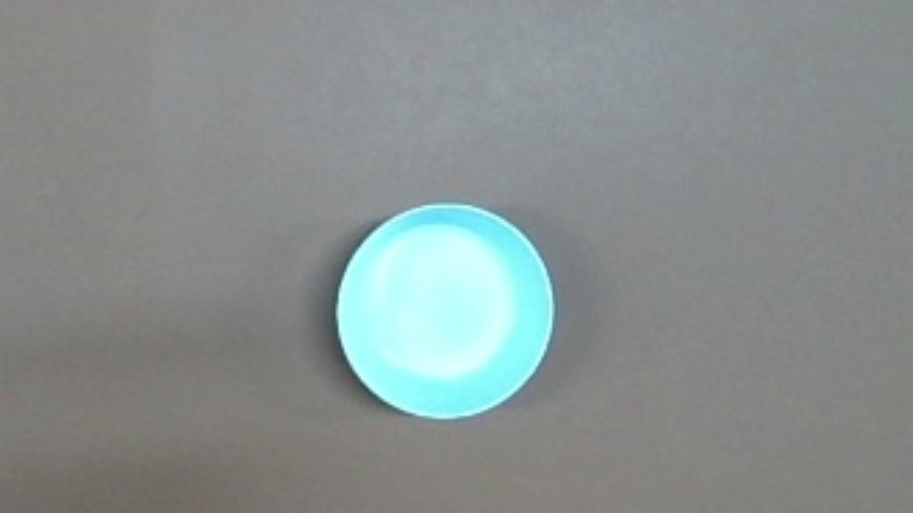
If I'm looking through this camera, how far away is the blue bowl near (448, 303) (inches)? 25.1
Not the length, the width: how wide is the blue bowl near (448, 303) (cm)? 12.4
